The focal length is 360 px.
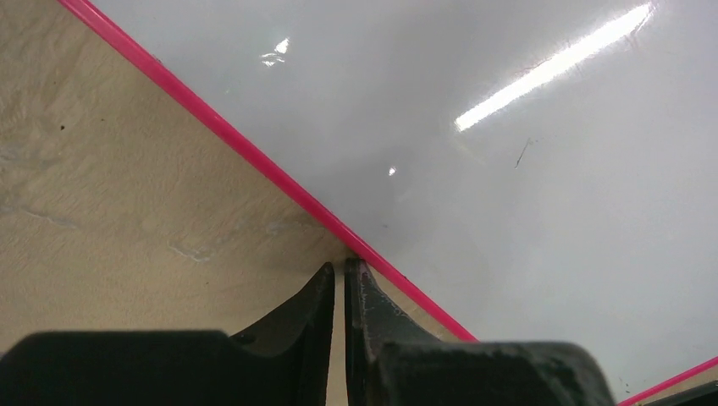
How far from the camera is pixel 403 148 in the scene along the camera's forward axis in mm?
124

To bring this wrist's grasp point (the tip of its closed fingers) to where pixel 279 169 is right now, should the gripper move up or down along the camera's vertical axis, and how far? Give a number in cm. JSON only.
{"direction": "up", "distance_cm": 3.7}

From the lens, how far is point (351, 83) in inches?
4.41

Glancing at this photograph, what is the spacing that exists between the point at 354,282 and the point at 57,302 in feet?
0.410

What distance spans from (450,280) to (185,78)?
0.122 meters

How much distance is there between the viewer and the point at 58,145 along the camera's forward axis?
0.115m

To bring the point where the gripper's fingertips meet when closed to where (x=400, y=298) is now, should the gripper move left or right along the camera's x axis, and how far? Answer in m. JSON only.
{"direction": "right", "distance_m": 0.023}

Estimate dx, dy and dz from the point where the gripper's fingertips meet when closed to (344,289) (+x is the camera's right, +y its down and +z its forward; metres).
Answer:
(-0.001, 0.010, 0.002)

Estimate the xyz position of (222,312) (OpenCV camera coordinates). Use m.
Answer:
(-0.061, 0.045, 0.155)

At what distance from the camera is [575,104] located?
119 mm

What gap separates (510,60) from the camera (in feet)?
0.364

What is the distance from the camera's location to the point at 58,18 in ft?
0.324

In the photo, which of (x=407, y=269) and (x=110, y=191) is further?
(x=407, y=269)

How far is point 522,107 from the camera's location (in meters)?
0.119

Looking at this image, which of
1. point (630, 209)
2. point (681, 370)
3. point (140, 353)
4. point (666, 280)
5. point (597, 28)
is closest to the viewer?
point (140, 353)

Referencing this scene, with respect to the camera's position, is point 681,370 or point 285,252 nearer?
point 285,252

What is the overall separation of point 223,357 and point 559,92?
123 mm

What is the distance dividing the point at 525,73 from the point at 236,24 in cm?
8.8

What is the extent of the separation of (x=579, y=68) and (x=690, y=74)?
0.038 meters

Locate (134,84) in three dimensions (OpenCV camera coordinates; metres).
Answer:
(-0.069, -0.037, 0.108)

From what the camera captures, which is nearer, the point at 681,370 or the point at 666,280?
the point at 666,280

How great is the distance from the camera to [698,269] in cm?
16.0

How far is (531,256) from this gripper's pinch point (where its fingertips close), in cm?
7.7

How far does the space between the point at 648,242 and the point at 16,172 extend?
0.237 m

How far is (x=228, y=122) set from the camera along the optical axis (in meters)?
0.115

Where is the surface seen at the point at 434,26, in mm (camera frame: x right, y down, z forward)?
(20, -52, 105)

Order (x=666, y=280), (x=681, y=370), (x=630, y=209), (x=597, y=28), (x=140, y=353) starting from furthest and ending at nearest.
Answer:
(x=681, y=370)
(x=666, y=280)
(x=630, y=209)
(x=597, y=28)
(x=140, y=353)
